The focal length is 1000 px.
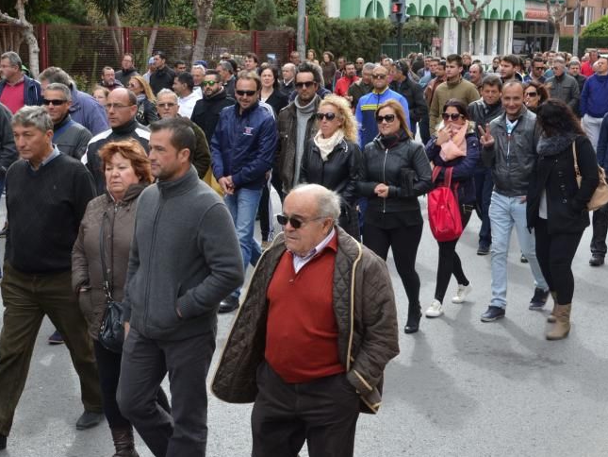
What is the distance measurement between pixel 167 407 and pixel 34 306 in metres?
0.97

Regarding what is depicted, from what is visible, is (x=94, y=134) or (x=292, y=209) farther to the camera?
(x=94, y=134)

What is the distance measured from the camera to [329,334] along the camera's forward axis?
3.91 metres

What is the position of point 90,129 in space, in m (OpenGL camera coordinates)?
(-2.07, 0.95, -9.62)

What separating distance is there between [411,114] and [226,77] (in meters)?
2.79

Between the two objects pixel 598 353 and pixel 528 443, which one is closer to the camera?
pixel 528 443

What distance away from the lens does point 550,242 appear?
7.98 metres

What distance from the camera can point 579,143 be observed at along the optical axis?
7.73 metres

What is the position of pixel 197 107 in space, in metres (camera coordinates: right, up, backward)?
(-1.10, 1.26, -10.34)

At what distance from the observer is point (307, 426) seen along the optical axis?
4.00m

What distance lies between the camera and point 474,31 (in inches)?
2294

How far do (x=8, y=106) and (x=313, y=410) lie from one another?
8.22 m

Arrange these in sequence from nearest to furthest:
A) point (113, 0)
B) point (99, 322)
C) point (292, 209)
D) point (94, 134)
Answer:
point (292, 209), point (99, 322), point (94, 134), point (113, 0)

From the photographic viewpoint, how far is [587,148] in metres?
7.72

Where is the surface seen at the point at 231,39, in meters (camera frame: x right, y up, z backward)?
(-2.02, 5.25, -27.79)

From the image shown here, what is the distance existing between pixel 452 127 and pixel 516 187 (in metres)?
0.70

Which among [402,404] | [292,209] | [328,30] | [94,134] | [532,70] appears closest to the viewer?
[292,209]

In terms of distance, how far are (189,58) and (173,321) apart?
75.7 feet

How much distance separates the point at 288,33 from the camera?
30.6m

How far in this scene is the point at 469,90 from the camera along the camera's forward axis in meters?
12.9

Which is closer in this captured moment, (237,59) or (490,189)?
(490,189)

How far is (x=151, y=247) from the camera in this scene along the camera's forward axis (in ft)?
14.6

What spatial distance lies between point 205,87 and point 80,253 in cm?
546
